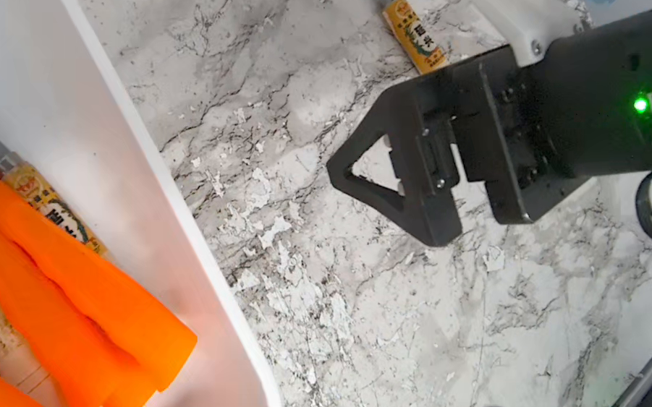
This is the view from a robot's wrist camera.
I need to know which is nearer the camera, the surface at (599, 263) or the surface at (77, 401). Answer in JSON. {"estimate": "surface at (77, 401)"}
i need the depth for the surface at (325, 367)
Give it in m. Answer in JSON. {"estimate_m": 0.353}
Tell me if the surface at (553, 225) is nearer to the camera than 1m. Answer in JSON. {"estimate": true}
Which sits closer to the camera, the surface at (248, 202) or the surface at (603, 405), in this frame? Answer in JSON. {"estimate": "surface at (248, 202)"}
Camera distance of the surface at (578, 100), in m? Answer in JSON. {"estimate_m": 0.193}
